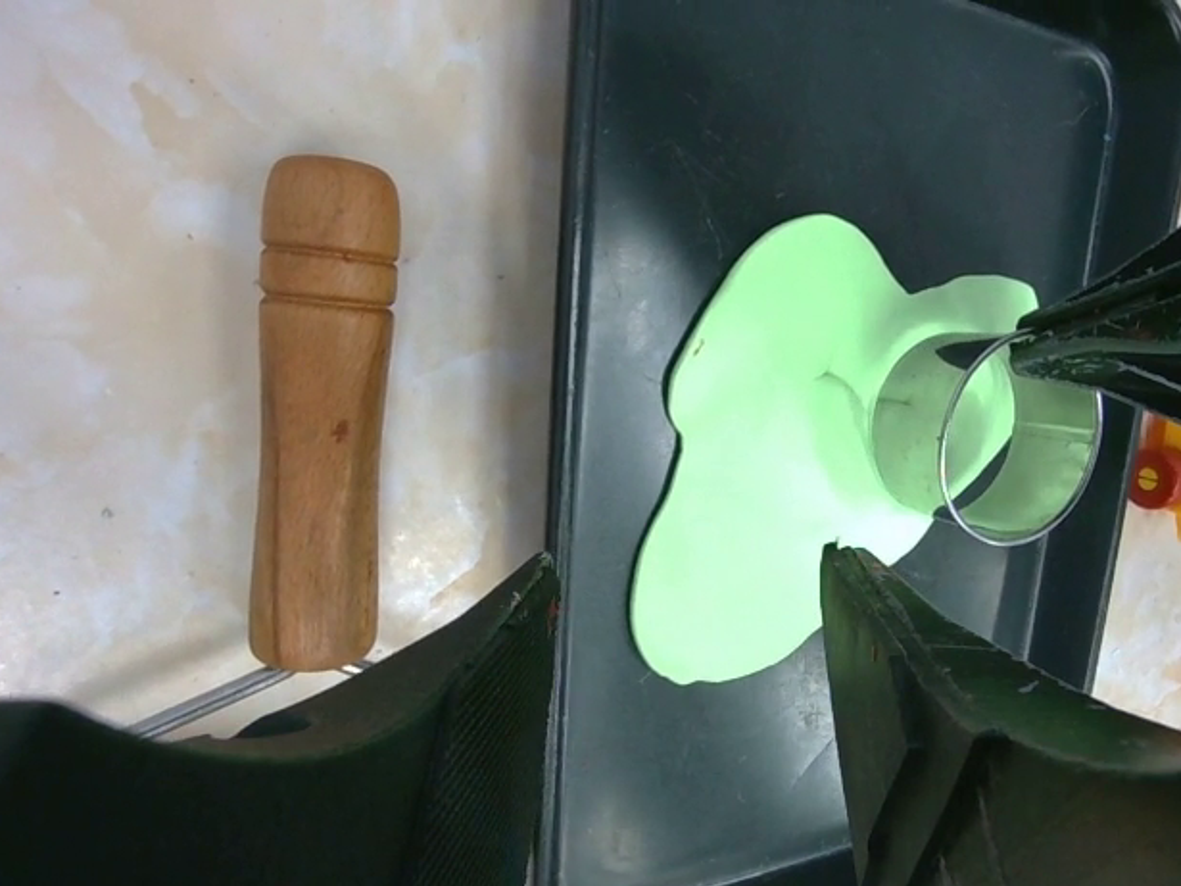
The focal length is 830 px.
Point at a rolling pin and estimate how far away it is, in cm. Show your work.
Pixel: (331, 216)
Opposite edges: (314, 668), (333, 157)
Size in pixels = sqrt((333 - 314)^2 + (668 - 157)^2) = 511 px
Actual size: about 11.4 cm
Depth = focal length * actual size / size in pixels = 830 * 11.4 / 511 = 18.5 cm
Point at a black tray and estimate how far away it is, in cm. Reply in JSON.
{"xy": [974, 125], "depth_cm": 28.7}
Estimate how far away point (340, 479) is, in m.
0.186
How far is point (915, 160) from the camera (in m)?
0.278
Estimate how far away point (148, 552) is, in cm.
19.5
